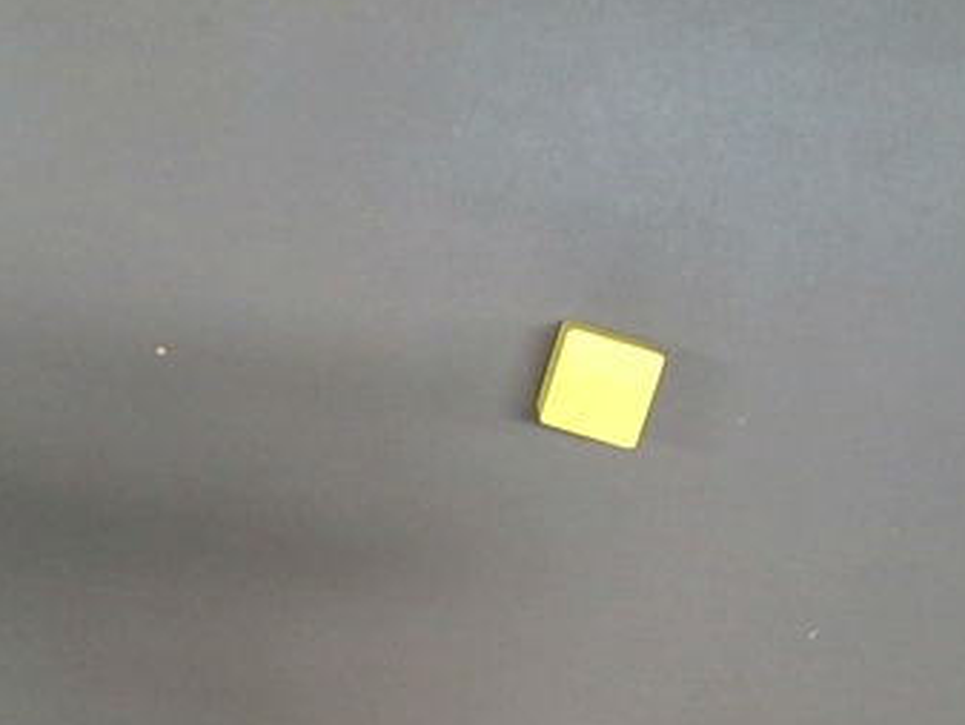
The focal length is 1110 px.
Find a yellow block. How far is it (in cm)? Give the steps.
Pixel: (602, 379)
Edges: (547, 369), (651, 400)
Apparent size = √((651 - 547)² + (400 - 369)²) = 109 px
Real size ≈ 5.3 cm
Distance = focal length × real size / apparent size = 1110 × 5.3 / 109 = 54.0 cm
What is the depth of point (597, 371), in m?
0.541
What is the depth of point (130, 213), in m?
0.578
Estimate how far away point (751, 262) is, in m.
0.572
